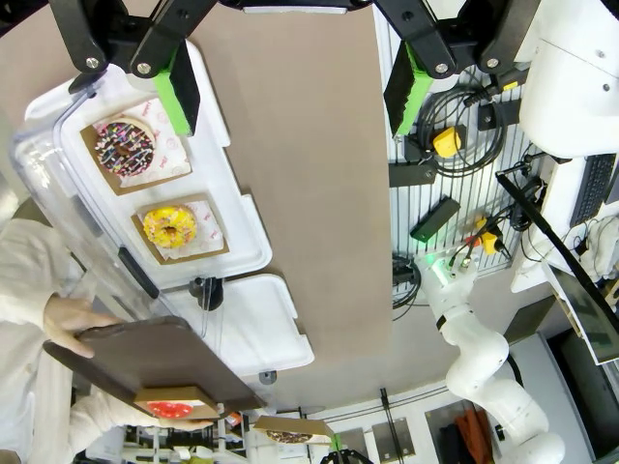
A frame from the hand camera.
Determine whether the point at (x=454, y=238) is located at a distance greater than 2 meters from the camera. No
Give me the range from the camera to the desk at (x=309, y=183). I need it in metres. ~0.598 meters
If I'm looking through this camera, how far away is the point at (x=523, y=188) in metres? ~0.891 meters
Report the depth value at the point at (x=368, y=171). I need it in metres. ~0.601 meters
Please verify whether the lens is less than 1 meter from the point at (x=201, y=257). Yes
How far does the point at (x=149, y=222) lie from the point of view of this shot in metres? ~0.555 meters
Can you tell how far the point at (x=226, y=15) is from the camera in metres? ~0.393 meters
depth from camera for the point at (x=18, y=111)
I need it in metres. ~0.403 meters
